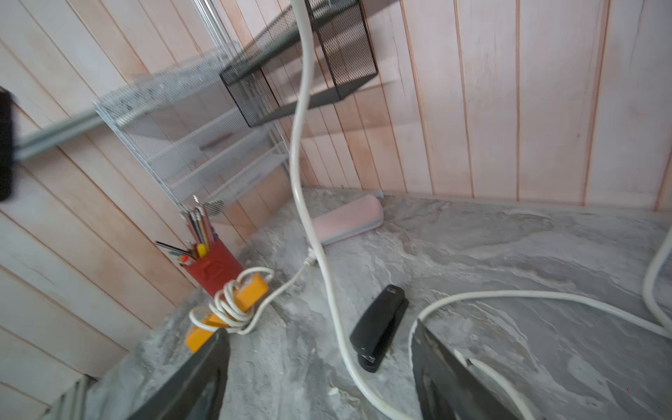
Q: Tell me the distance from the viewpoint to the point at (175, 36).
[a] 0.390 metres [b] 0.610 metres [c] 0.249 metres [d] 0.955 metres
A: b
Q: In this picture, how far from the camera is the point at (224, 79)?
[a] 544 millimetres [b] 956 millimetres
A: a
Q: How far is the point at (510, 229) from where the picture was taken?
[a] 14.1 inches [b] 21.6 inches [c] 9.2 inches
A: a
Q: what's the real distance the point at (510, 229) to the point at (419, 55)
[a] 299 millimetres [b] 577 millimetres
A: a
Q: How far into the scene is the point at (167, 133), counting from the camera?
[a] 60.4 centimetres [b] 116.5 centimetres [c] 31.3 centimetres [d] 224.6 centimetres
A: a
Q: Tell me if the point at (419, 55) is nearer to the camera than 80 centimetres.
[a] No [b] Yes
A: b
